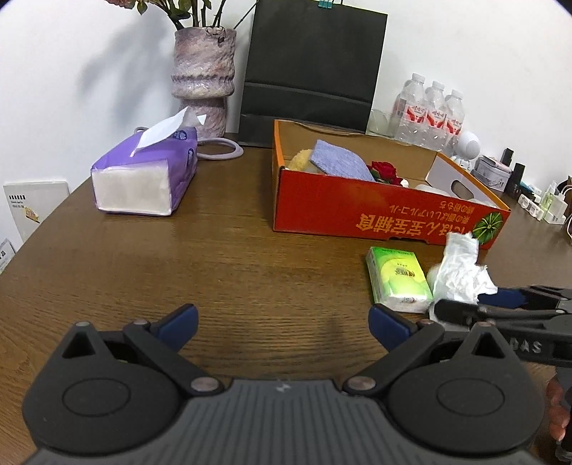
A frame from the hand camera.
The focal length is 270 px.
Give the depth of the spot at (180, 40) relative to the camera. About 388 millimeters.
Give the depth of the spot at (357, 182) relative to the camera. About 248 millimeters.
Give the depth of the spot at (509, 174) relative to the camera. About 610 millimeters.
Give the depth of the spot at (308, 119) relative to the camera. About 501 millimeters.
